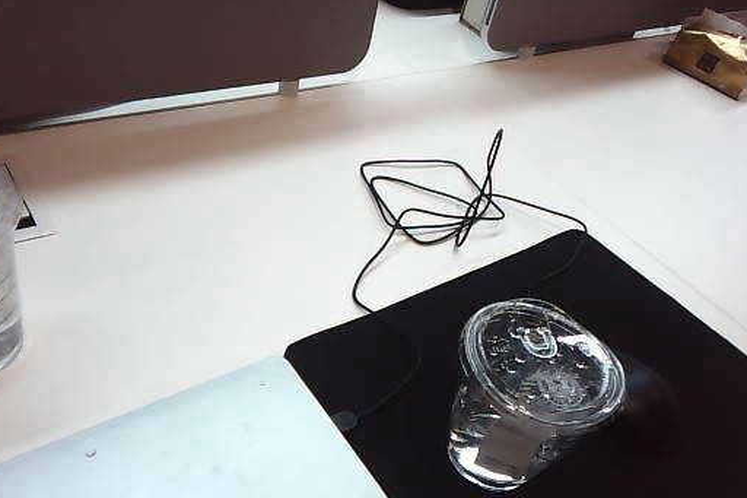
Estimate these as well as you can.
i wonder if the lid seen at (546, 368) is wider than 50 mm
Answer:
Yes
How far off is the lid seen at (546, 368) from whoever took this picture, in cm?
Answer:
The depth is 38.6 cm.
